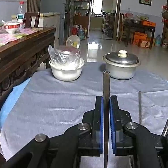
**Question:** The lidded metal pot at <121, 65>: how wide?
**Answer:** Approximately 0.196 m

